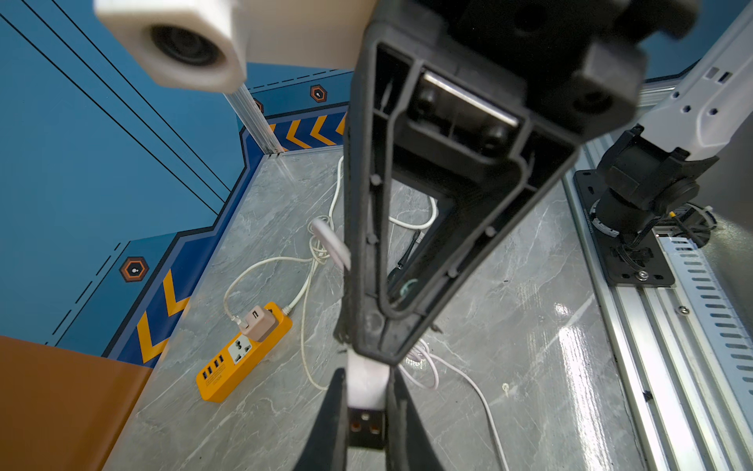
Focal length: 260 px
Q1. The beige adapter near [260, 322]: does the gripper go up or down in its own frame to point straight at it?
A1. down

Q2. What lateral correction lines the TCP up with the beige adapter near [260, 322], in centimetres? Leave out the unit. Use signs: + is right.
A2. -16.3

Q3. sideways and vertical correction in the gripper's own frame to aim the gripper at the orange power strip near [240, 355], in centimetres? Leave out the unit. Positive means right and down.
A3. [-20.4, 26.8]

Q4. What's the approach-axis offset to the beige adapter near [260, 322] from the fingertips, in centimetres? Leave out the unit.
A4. 23.5

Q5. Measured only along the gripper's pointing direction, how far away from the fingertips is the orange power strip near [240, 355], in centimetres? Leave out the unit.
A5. 23.1

